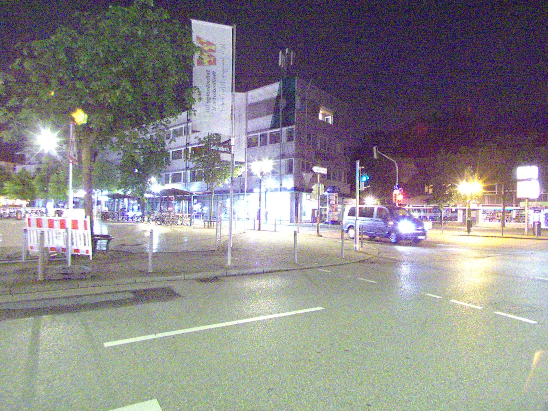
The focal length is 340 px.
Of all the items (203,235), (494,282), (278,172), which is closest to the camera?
(494,282)

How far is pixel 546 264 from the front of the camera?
10.1 m

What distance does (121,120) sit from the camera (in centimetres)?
910

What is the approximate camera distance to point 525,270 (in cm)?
892

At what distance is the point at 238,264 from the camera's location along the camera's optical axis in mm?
8338

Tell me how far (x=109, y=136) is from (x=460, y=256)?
1254 centimetres

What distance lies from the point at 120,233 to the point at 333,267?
11633 mm

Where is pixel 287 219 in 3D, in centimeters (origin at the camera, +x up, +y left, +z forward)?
(-152, -158, 3995)

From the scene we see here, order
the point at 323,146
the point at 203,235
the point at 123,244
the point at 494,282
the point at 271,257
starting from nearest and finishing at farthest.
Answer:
the point at 494,282, the point at 271,257, the point at 123,244, the point at 203,235, the point at 323,146

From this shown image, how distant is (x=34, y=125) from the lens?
8.38 meters

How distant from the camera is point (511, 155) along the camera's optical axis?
42.9 metres

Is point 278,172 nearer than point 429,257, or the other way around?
point 429,257

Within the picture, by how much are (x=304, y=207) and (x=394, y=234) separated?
2409 cm

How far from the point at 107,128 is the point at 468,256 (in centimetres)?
1259

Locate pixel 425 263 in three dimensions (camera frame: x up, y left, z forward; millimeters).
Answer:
(-1629, -4389, 9987)

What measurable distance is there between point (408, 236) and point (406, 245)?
2756mm

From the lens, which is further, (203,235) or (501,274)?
(203,235)

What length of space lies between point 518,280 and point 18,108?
1213cm

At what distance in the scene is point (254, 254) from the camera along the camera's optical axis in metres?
10.6

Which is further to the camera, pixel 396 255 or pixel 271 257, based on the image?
pixel 396 255

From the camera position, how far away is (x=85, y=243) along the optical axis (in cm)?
853

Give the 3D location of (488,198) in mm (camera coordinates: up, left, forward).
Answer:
(996, -29679, 48096)

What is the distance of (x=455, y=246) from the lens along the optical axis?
1555cm
